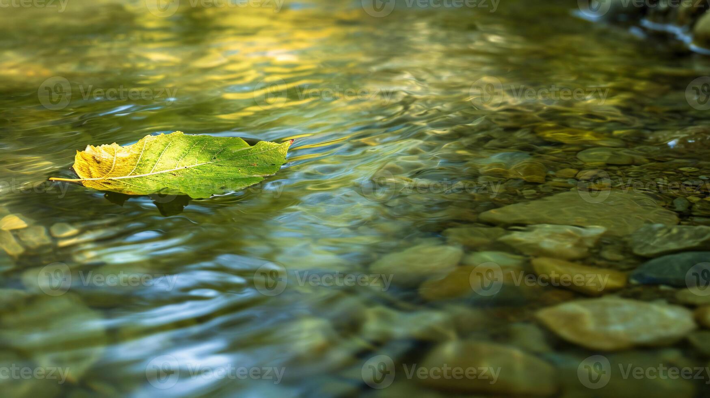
The distance from the smooth river stone at (587,211) to the spot at pixel (405,287) is 10.6 cm.
In the real scene, the spot at pixel (581,252) and the spot at pixel (236,263) are separated by 14.5 cm, point to point.
The picture puts the smooth river stone at (587,211) at a depth of 35.2 cm.
